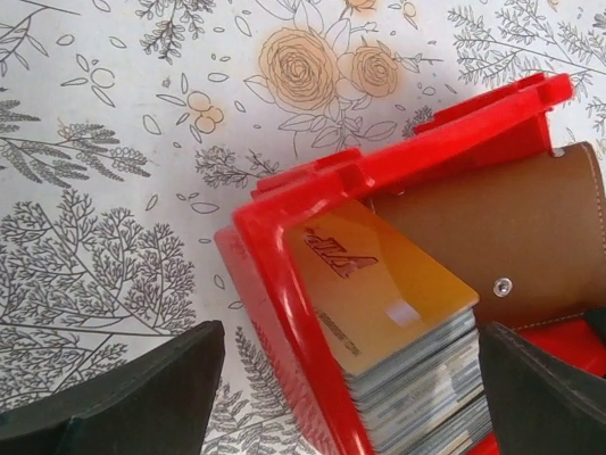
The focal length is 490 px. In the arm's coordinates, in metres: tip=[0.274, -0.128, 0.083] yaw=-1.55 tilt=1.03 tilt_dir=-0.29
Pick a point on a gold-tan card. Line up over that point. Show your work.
Gold-tan card: pixel (381, 282)
Spot straight below the gripper: (352, 332)
Error right in the picture ≈ 0.015 m
Error up in the picture ≈ 0.016 m
Picture right, in the arm's axes = (cos(yaw), sin(yaw)) = (cos(-1.55), sin(-1.55)) = (0.021, -1.000)
Picture up, in the arm's axes = (-sin(yaw), cos(yaw)) = (1.000, 0.021)
Move = error right × picture right + error up × picture up = 0.015 × (0.021, -1.000) + 0.016 × (1.000, 0.021) = (0.016, -0.015) m
Goal = tip + move = (0.274, -0.128) + (0.016, -0.015) = (0.290, -0.143) m
Length of the move = √(0.016² + (-0.015)²) = 0.022 m
Lined up already (within 0.02 m)? 0.022 ≥ 0.02, so no
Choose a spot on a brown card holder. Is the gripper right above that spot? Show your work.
Brown card holder: pixel (524, 225)
Spot straight below the gripper: (352, 332)
Error right in the picture ≈ 0.097 m
Error up in the picture ≈ 0.045 m
Picture right, in the arm's axes = (cos(yaw), sin(yaw)) = (cos(-1.55), sin(-1.55)) = (0.021, -1.000)
Picture up, in the arm's axes = (-sin(yaw), cos(yaw)) = (1.000, 0.021)
Move = error right × picture right + error up × picture up = 0.097 × (0.021, -1.000) + 0.045 × (1.000, 0.021) = (0.047, -0.096) m
Goal = tip + move = (0.274, -0.128) + (0.047, -0.096) = (0.321, -0.224) m
Length of the move = √(0.047² + (-0.096)²) = 0.107 m
Lined up (within 0.02 m)? 0.107 ≥ 0.02, so no
